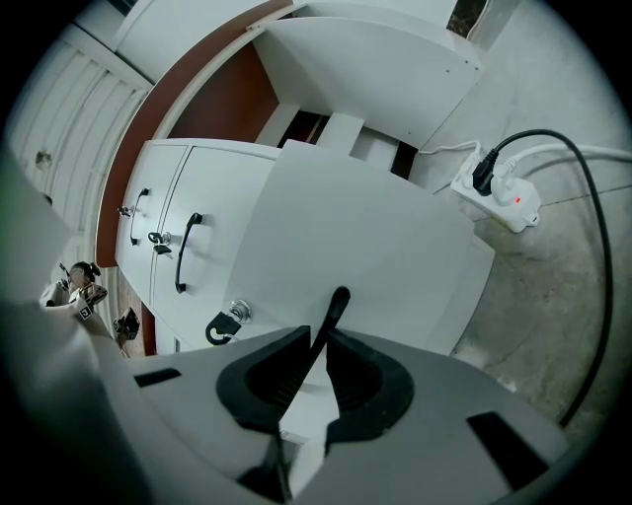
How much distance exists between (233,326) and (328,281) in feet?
0.284

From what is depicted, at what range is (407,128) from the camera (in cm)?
44.9

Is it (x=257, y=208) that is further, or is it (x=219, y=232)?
(x=219, y=232)

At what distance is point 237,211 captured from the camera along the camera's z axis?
15.4 centimetres

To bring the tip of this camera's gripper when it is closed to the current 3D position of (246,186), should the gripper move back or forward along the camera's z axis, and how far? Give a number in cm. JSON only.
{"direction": "forward", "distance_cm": 4.6}

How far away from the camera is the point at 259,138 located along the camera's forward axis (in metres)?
0.574

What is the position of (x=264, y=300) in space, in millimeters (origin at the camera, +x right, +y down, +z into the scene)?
(-45, 40, 118)

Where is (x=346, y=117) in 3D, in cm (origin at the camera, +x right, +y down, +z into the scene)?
(12.6, -60.0, 52.1)

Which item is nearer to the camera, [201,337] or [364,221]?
[364,221]

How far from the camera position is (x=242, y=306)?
0.385 feet

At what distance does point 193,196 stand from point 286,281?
182mm

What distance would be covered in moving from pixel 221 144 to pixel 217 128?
16.92 inches

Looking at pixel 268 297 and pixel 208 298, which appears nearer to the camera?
pixel 268 297

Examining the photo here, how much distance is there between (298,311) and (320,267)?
4.0 cm

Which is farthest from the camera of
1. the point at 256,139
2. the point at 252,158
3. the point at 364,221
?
the point at 256,139

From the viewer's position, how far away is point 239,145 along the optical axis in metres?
0.151

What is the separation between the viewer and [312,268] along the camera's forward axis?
4.60 inches

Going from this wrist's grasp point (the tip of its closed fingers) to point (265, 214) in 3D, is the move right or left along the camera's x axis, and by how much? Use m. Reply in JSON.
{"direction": "left", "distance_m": 0.037}

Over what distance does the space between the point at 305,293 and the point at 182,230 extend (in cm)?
19.8

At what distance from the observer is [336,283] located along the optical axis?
0.116m

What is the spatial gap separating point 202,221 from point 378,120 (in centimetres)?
73.1

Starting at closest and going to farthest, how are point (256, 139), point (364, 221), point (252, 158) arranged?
point (364, 221) < point (252, 158) < point (256, 139)

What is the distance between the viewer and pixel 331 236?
0.118 m

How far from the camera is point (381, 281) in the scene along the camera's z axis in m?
0.104

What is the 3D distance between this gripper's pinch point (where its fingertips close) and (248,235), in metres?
0.086

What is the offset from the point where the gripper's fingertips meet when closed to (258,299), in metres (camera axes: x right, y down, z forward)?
(-0.043, -0.014, 0.012)

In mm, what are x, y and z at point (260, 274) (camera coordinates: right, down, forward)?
(-48, 18, 118)
